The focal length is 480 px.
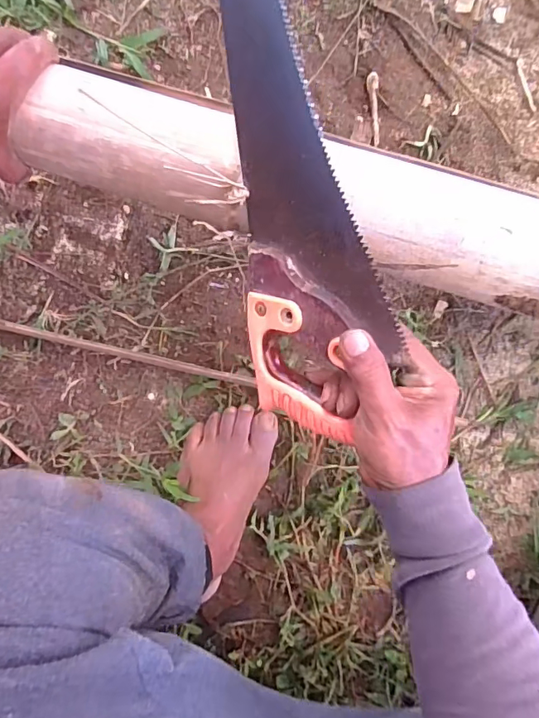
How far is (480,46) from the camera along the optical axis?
0.57 meters

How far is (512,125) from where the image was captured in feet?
1.90

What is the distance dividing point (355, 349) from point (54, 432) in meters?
0.40

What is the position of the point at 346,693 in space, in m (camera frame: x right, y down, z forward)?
(0.086, 0.375, 0.582)

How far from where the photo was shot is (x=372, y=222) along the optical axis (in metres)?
0.36

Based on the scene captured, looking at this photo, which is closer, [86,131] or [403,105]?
[86,131]

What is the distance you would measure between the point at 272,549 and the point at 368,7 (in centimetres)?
64.9

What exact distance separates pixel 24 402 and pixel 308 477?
1.123ft

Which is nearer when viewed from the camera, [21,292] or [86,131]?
[86,131]

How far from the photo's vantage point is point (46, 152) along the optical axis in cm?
38.7

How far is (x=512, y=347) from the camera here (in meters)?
0.59

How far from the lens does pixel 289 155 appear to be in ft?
1.07

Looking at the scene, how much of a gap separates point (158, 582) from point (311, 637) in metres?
0.27

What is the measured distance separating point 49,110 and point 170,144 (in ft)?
0.34

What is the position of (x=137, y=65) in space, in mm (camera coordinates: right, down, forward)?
(-159, -353, 547)

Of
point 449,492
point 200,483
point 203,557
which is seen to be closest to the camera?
point 449,492

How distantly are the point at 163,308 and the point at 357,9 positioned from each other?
1.400ft

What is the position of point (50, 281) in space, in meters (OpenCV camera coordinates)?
(-0.259, -0.092, 0.557)

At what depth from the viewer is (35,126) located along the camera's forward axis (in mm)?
374

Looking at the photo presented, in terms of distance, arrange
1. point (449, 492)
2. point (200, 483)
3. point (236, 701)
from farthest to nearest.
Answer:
point (200, 483) → point (236, 701) → point (449, 492)

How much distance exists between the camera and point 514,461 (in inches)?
23.00

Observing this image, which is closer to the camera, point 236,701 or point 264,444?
point 236,701

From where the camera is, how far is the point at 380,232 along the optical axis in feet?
1.19
